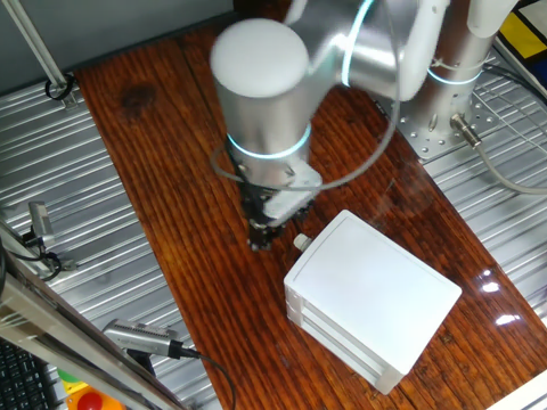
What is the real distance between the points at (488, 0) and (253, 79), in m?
0.57
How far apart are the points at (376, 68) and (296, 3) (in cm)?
10.9
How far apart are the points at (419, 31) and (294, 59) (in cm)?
15.6
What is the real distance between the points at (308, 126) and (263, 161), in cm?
6.7
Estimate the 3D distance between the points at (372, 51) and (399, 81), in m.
0.04
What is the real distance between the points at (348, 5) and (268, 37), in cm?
13.6
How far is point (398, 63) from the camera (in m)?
0.56
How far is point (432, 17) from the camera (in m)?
0.56
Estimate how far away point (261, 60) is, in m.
0.47
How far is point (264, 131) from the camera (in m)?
0.55
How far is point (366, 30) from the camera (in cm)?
56.1
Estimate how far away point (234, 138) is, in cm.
59.4
